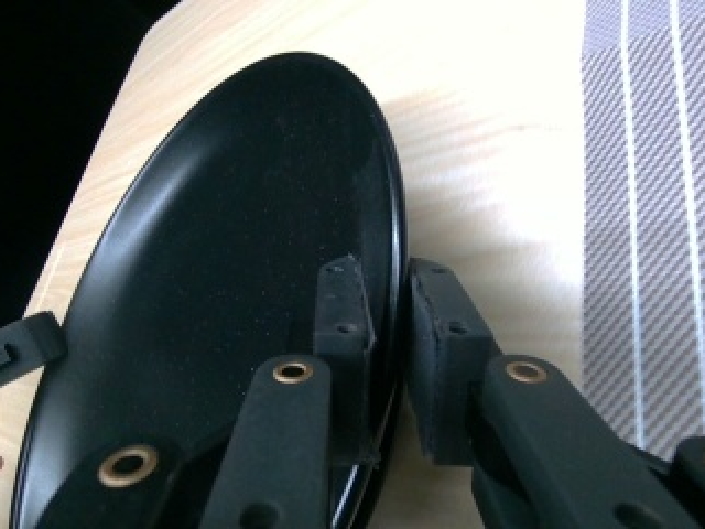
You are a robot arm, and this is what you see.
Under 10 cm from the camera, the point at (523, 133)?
no
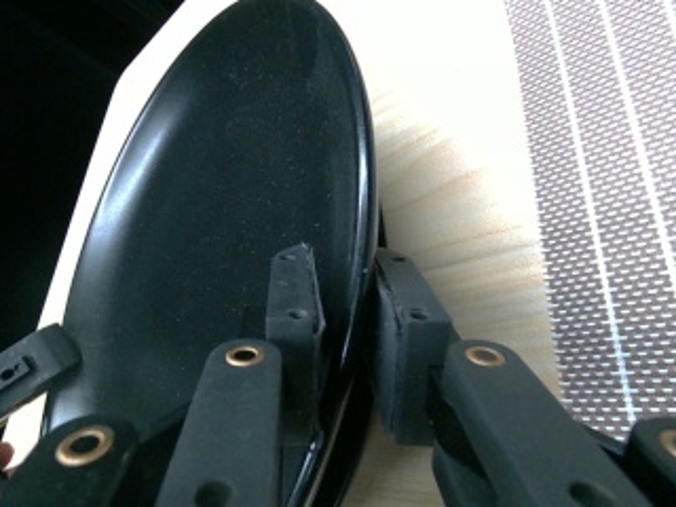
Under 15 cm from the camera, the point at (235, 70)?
no
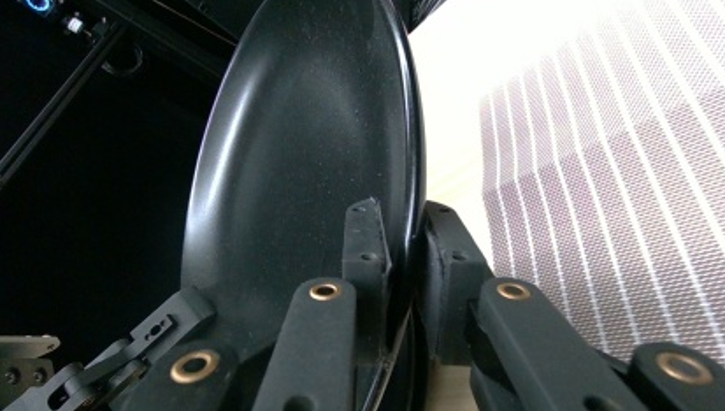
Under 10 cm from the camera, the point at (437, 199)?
no
